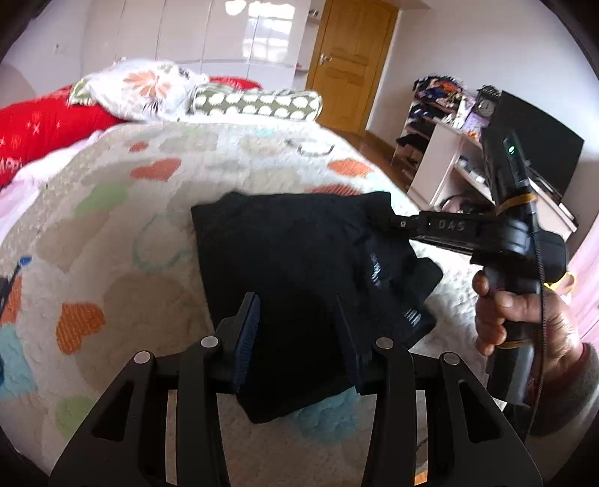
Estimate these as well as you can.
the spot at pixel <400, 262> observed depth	18.7 centimeters.
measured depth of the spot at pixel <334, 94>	246.4 centimeters.
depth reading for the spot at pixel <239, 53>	145.2 centimeters.
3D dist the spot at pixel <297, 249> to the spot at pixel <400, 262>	9.1 centimeters.
